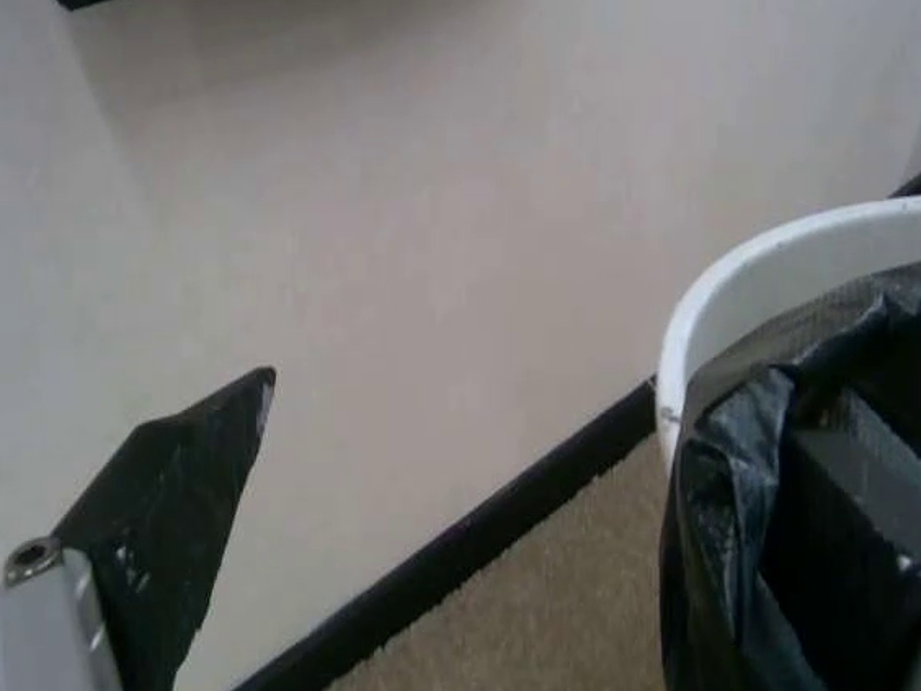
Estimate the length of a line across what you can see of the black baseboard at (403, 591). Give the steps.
Actual size ≈ 4.6 cm
Edge pixels: (390, 574), (420, 613)
Size in the image = √((420 − 390)² + (613 − 574)²) = 49 px
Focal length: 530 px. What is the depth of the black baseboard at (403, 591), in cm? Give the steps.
Depth = focal length × actual size ÷ size in the image = 530 × 4.6 ÷ 49 = 49.8 cm
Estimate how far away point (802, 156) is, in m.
0.588
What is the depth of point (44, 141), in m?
0.257
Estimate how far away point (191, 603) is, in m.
0.091
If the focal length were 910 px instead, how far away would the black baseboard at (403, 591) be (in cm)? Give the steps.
Depth = focal length × actual size ÷ size in the image = 910 × 4.6 ÷ 49 = 85.4 cm
